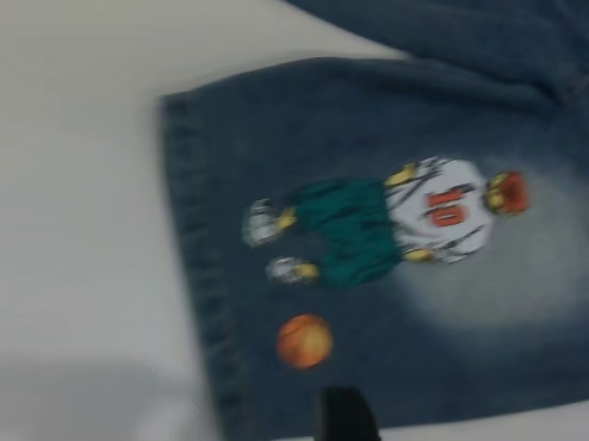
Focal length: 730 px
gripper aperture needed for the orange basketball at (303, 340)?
28 mm
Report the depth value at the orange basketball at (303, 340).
366 mm
